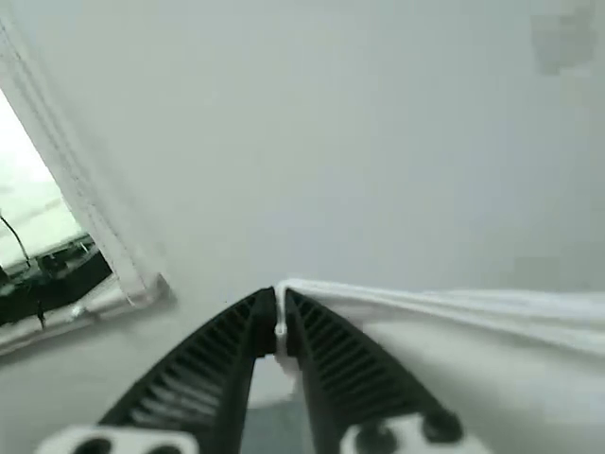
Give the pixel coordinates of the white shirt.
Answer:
[425, 307]

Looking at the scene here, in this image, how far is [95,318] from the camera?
0.684 m

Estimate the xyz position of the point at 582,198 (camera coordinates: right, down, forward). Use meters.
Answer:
(0.344, -0.036, 0.523)

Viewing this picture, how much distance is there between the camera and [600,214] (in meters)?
0.526

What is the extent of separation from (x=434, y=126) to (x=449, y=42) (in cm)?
9.5

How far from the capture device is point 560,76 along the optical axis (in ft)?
1.602

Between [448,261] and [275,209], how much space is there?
0.248 meters

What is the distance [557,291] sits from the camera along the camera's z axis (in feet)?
1.890

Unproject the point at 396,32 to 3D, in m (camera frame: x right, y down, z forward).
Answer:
(0.110, -0.226, 0.497)

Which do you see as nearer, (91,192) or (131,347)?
(91,192)

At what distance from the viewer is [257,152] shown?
57.1 centimetres

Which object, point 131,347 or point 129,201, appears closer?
point 129,201

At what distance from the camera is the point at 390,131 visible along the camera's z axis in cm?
53.5

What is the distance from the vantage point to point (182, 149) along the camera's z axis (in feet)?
1.923

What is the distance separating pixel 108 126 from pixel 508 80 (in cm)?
51.5

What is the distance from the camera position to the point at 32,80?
0.569 meters

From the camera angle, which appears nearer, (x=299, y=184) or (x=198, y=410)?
(x=198, y=410)

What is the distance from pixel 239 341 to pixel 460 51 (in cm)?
49.4
